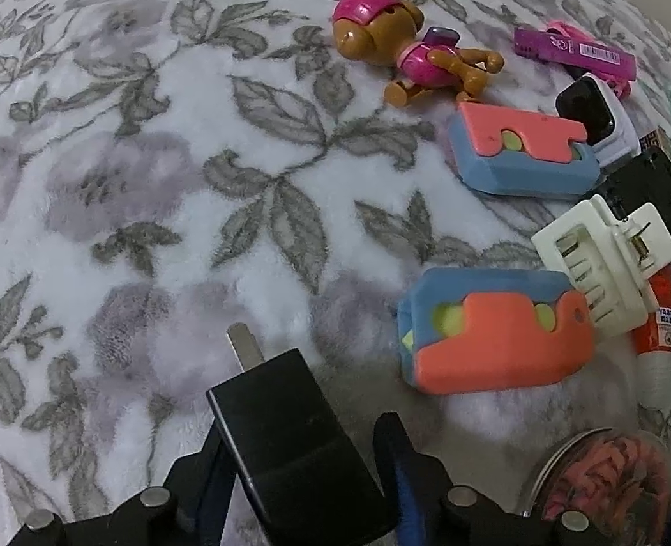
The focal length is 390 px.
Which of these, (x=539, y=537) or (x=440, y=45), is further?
(x=440, y=45)

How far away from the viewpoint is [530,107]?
0.177 m

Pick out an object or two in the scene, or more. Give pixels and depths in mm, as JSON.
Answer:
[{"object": "flowered blanket", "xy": [114, 172], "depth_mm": 145}, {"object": "black plug charger", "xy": [299, 460], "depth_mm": 86}]

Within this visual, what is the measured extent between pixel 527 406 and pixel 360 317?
0.072 meters

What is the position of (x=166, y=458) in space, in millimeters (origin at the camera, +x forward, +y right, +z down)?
(111, -56, 61)

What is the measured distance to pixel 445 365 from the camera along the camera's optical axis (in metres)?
0.110

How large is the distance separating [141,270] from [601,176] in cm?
20.0

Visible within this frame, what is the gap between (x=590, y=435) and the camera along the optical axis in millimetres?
112

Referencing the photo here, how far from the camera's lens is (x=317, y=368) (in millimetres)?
126

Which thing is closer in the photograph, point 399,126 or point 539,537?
point 539,537

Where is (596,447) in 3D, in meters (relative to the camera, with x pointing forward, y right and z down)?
(0.104, 0.092, 0.056)

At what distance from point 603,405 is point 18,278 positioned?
0.253 m

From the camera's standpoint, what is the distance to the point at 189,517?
0.215 ft

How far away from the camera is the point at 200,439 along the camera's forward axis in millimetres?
115

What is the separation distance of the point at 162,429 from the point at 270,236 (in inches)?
3.04

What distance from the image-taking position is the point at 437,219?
0.488ft

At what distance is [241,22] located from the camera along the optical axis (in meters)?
0.182

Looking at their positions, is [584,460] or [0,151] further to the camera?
[0,151]
